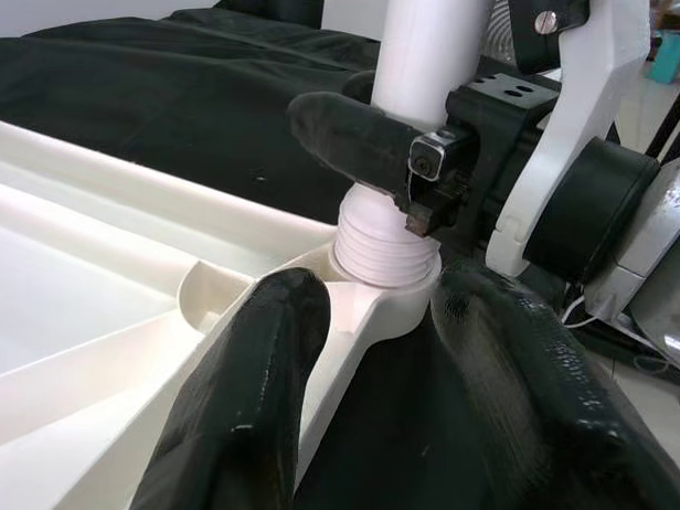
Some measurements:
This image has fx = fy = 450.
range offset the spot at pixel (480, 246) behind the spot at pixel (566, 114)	3.1 cm.
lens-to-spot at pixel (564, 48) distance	11.3 cm.
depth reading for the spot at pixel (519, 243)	13.2 cm.
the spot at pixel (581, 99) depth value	11.4 cm.
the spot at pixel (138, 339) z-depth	18.7 cm.
